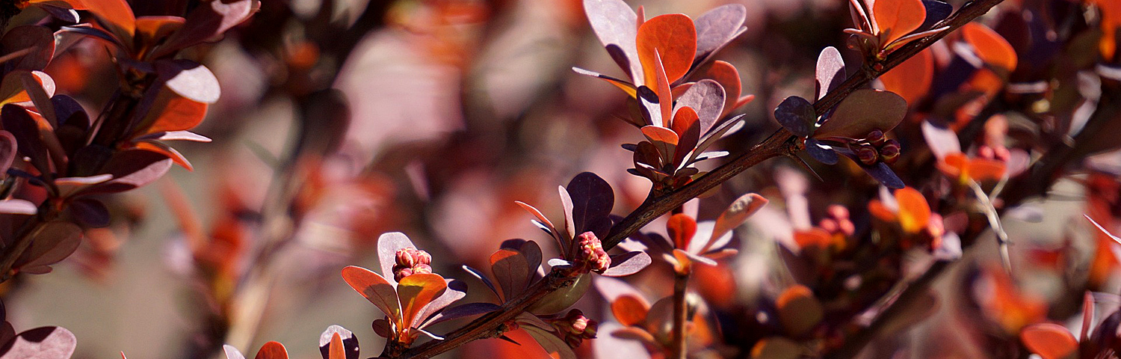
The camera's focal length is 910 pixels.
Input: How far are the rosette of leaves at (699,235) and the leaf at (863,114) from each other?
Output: 5.1 cm
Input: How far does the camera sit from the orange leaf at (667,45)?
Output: 18.1 cm
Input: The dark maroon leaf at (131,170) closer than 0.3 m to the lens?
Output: yes
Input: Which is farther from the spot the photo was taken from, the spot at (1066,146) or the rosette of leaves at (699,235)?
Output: the spot at (1066,146)
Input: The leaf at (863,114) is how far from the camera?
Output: 16.8 cm
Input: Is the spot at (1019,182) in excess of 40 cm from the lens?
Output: no
